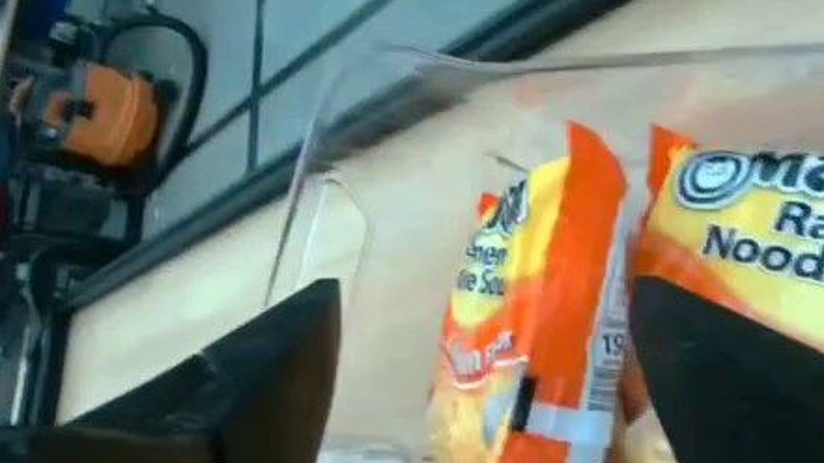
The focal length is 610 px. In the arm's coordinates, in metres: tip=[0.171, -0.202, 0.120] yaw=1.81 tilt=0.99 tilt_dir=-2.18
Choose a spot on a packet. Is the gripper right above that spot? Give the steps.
Packet: pixel (524, 391)
Spot straight below the gripper: (580, 315)
Gap right in the image ~ -0.013 m
Gap up in the image ~ -0.016 m
Image right, in the arm's axes = (cos(yaw), sin(yaw)) = (cos(1.81), sin(1.81)) = (-0.237, 0.972)
Image up, in the arm's axes = (-sin(yaw), cos(yaw)) = (-0.972, -0.237)
Move = gap right * image right + gap up * image up = -0.013 * (-0.237, 0.972) + (-0.016) * (-0.972, -0.237) = (0.019, -0.009) m
Goal = tip + move = (0.171, -0.202) + (0.019, -0.009) = (0.190, -0.211) m
Distance to move = sqrt(0.019**2 + (-0.009)**2) = 0.021 m
Lined up (within 0.02 m)? 0.021 >= 0.02, so no
